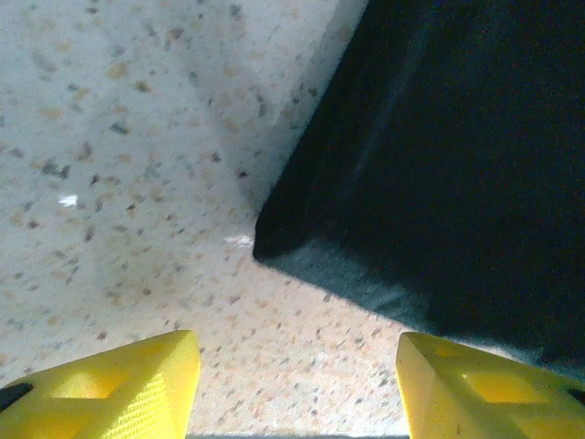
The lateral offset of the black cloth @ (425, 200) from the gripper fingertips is 4 cm to the right.
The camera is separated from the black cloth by 11 cm.
